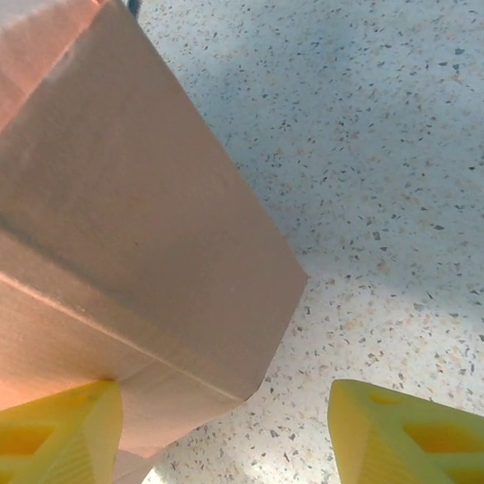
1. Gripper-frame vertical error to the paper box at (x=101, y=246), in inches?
Up: 1.6 inches.
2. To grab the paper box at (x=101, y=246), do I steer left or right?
Left.
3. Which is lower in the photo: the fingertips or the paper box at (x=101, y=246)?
The fingertips.
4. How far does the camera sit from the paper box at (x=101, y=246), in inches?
2.9 inches.
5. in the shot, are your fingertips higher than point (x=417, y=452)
Yes.
